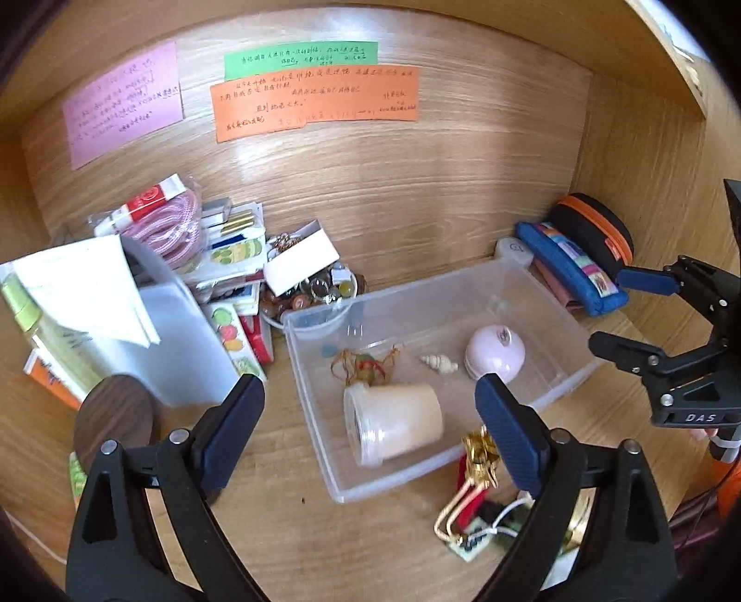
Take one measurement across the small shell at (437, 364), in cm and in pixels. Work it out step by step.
True size ≈ 3.4 cm
Opposite edges: (425, 364), (458, 364)
Apparent size = 458 - 425 = 33 px
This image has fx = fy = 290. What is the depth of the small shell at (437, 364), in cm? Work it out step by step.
Distance = focal length * true size / apparent size = 290 * 3.4 / 33 = 29.9 cm
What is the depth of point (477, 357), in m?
0.26
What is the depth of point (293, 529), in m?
0.17
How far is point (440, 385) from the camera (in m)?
0.28
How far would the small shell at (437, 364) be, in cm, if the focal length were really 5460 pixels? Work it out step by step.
Distance = focal length * true size / apparent size = 5460 * 3.4 / 33 = 562.5 cm
